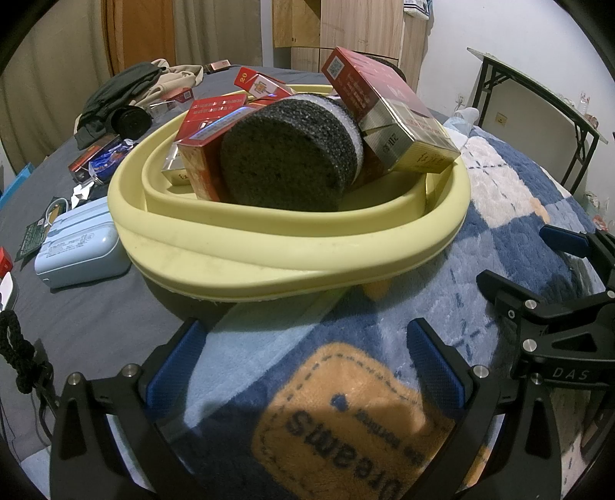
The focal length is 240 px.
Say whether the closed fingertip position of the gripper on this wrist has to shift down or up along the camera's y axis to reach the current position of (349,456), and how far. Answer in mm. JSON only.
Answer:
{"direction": "down", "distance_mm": 53}

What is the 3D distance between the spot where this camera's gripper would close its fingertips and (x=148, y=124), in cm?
33.7

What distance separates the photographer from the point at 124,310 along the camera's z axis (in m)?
0.114

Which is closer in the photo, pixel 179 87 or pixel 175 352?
pixel 175 352

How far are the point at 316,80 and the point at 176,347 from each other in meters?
0.441

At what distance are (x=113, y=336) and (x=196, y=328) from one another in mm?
68

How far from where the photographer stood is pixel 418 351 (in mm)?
96

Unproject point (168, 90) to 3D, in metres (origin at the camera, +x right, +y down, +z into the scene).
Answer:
(-0.248, -0.306, 0.303)

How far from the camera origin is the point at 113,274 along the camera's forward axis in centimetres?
12.5

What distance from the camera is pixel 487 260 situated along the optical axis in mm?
149

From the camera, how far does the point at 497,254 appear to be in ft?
0.499

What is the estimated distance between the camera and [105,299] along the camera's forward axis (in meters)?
0.117

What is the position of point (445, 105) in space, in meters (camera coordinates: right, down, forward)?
(1.126, -1.177, 1.309)

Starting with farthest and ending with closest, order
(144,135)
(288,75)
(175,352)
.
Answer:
(288,75) > (144,135) > (175,352)

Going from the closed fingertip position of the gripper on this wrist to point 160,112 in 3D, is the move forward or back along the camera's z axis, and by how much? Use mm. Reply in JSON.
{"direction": "forward", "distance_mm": 155}

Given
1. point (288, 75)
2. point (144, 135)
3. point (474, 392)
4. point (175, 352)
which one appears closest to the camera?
point (474, 392)

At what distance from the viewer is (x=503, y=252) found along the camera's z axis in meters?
0.152

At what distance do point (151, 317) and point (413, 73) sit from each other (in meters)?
1.986

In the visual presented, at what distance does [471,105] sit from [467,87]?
0.149 metres

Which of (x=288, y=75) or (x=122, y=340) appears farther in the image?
(x=288, y=75)

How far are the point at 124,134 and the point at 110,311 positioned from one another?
26.1 cm

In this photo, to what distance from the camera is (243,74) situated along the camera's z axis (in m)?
0.176

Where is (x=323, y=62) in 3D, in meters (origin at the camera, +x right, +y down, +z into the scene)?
(0.161, -1.490, 1.356)

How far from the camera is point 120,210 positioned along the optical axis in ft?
0.297

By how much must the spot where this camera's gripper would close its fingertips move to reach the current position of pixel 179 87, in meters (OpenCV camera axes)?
(-0.235, -0.356, 0.187)

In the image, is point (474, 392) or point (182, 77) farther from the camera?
point (182, 77)

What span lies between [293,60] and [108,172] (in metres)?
2.023
